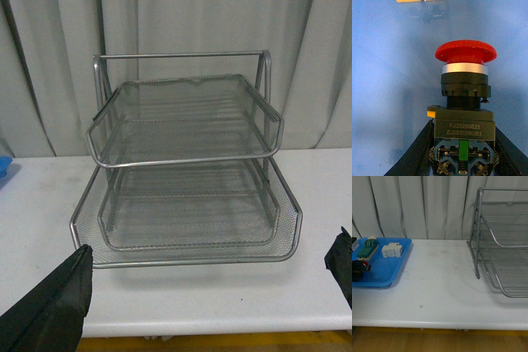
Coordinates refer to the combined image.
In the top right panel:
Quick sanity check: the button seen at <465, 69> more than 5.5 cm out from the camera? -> Yes.
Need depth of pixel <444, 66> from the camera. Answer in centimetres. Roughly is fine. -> About 8 cm.
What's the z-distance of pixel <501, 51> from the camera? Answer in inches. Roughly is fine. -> About 4 in.
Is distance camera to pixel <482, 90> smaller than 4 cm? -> No.
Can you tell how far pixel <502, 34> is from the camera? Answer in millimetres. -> About 112 mm.
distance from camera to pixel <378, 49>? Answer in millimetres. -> About 123 mm.
